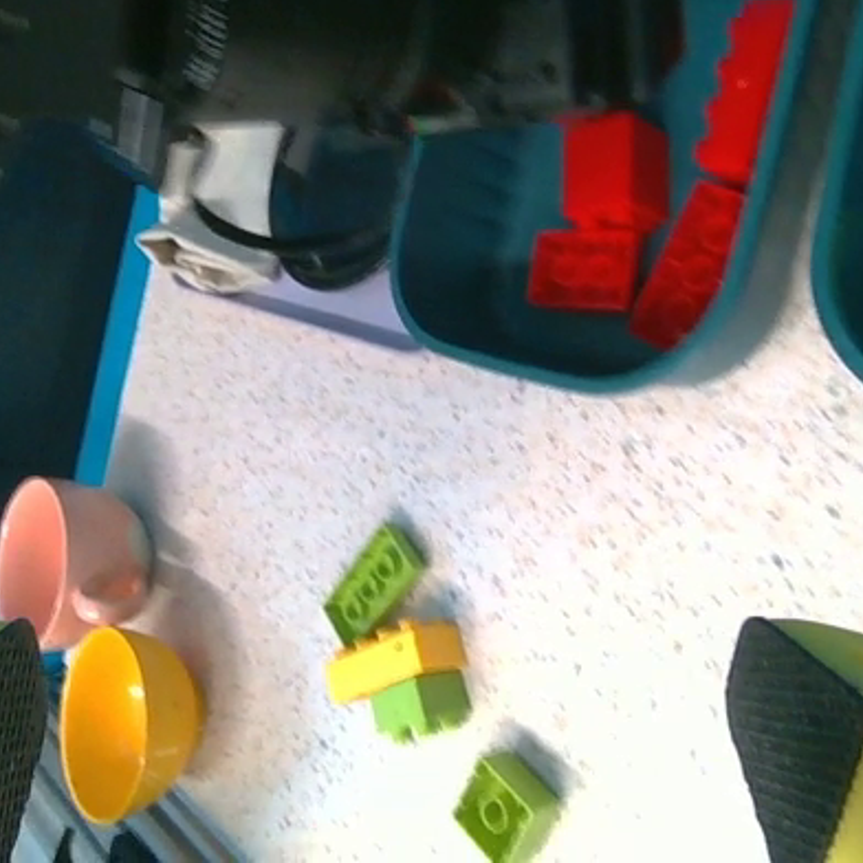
[request] To move the small light-green lego at (386, 571) onto the spot where the yellow lego at (417, 648) is, which way and how far in camera left/right, up/down and forward/back? [millimetres]
[reply] right by 13 mm, down by 21 mm and back by 52 mm
[request] Suppose the fingers open to 10 mm. Is the yellow lego at (417, 648) too wide to slip between them? Write 1 for yes and 0 for no.
[reply] 1
